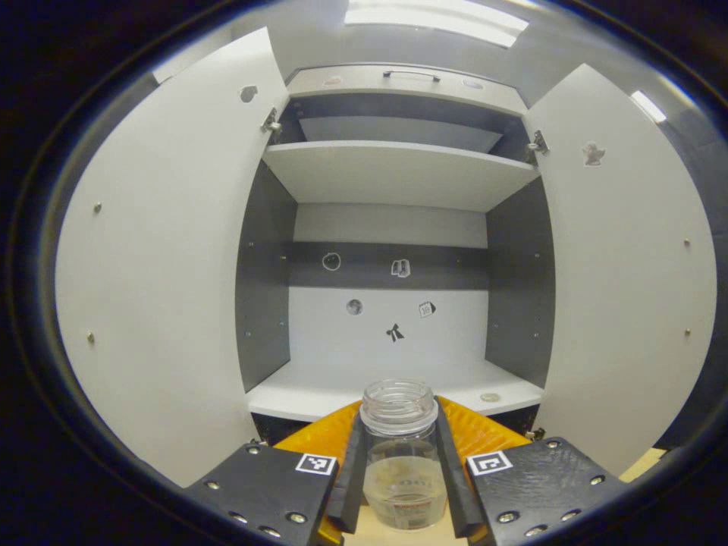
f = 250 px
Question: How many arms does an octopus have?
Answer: Eight arms.

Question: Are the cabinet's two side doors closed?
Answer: No, they're open.

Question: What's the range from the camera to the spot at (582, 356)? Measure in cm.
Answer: 21.0

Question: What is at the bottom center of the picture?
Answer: It is a clear jar held between the gripper's fingers.

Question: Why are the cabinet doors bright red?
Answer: They aren't red; they're white.

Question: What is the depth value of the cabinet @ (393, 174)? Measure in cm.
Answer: 44.0

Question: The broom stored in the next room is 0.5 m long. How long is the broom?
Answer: The broom is 0.5 m long.

